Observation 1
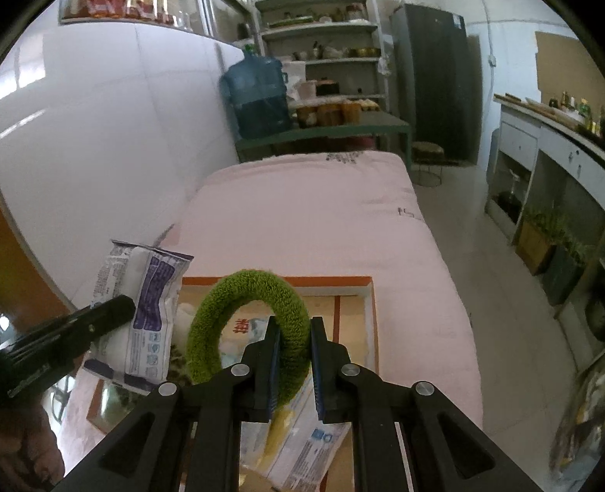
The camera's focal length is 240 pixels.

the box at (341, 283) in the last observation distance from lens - 25 centimeters
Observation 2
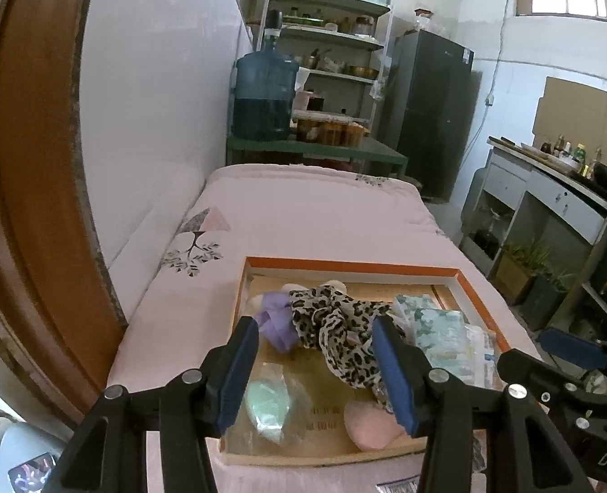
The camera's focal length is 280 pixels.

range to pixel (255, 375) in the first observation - 7 centimeters
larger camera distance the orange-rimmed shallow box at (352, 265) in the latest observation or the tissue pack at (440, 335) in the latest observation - The orange-rimmed shallow box
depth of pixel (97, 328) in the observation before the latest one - 10 centimeters
